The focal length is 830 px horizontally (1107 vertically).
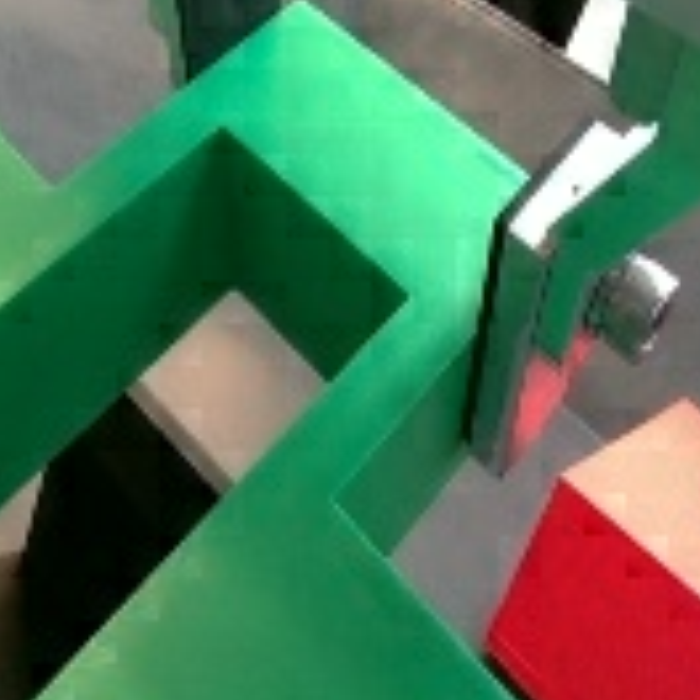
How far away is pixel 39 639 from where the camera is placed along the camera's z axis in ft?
0.545

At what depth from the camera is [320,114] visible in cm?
14.5

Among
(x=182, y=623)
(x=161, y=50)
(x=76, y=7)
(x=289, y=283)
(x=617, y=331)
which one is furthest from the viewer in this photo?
(x=161, y=50)

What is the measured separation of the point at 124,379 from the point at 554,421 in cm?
39.9

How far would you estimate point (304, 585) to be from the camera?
0.102 meters

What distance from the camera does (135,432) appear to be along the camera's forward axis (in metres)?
0.164

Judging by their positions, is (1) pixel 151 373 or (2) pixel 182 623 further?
(1) pixel 151 373

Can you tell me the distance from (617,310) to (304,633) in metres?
0.054

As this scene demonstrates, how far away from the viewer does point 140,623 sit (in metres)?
0.097

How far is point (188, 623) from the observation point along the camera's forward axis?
9.7cm

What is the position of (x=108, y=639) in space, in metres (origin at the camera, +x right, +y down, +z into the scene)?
(-0.029, 0.026, 0.096)

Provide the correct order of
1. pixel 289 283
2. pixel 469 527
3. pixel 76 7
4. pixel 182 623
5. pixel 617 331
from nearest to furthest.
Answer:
pixel 182 623 → pixel 617 331 → pixel 289 283 → pixel 469 527 → pixel 76 7

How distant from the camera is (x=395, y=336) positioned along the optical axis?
0.401 ft

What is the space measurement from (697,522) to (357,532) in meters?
0.212

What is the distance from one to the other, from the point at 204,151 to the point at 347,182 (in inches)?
0.99

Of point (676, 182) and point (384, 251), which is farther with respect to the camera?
point (384, 251)

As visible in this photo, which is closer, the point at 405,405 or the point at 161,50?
the point at 405,405

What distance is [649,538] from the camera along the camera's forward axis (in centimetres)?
24.4

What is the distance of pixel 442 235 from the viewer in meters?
0.133

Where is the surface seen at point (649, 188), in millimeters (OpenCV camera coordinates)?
(36, -14, 102)

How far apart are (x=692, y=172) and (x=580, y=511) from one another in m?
0.157

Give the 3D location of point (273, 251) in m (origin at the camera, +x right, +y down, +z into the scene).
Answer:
(-0.014, -0.013, 0.146)

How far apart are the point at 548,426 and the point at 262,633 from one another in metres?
0.418
